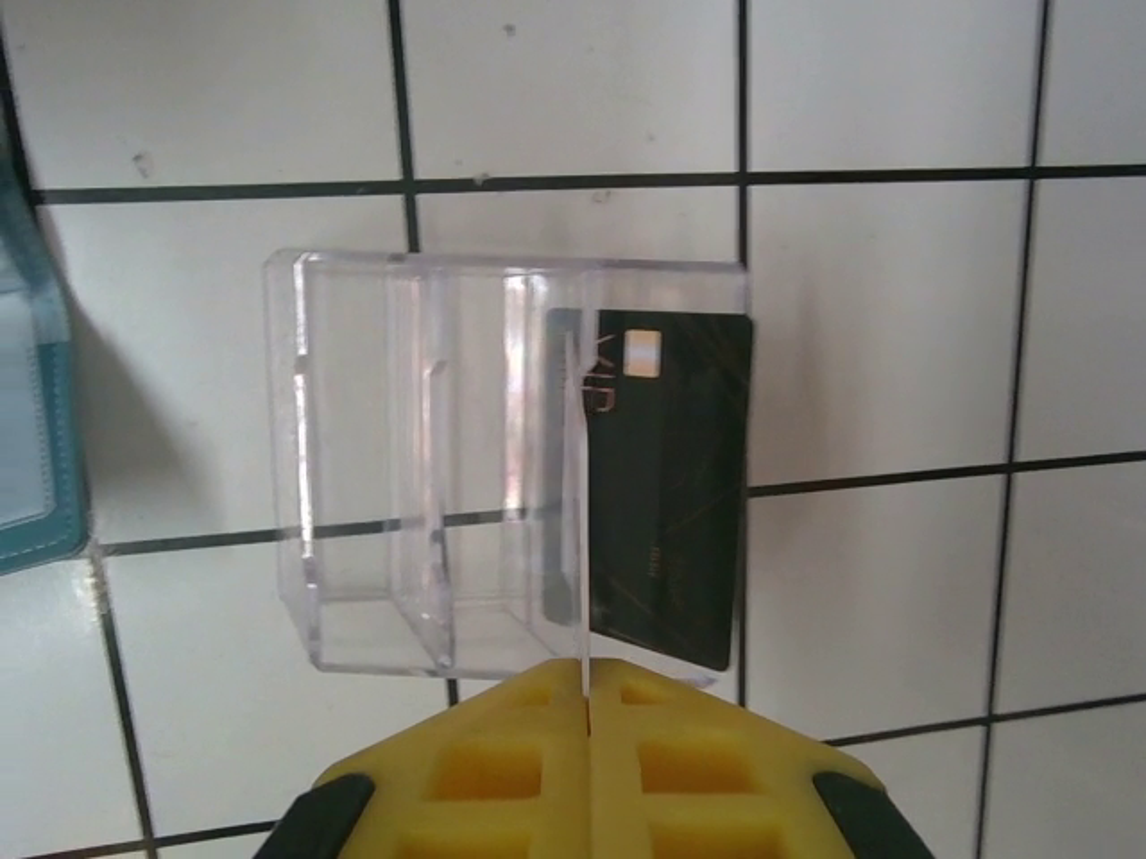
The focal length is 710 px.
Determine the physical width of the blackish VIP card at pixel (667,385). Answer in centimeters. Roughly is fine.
4 cm
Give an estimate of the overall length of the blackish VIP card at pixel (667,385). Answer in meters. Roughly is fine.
0.08 m
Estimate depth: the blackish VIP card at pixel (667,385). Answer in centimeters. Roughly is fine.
17 cm
